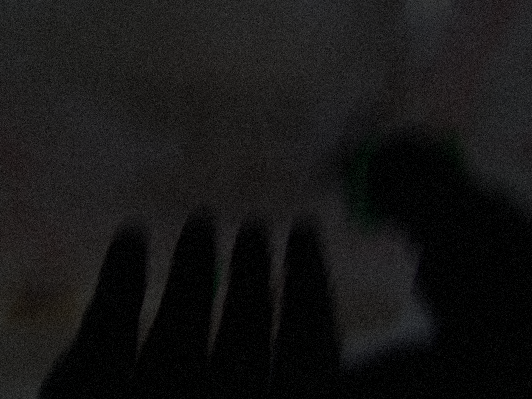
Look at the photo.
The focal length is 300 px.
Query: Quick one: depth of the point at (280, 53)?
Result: The camera is 3.0 inches from the point at (280, 53).
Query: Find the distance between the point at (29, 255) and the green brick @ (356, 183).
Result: Just about 11.3 inches.
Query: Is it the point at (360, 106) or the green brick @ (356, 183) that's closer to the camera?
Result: The closer one is the point at (360, 106).
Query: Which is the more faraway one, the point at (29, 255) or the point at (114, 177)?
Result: I'd go with the point at (29, 255).
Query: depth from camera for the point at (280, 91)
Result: Around 3.4 inches.
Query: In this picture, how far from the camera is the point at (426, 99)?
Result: It's roughly 3.6 inches from the lens.
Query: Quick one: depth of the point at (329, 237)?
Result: Roughly 8.2 inches from the viewpoint.
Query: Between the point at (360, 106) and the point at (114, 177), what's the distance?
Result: 4.0 inches
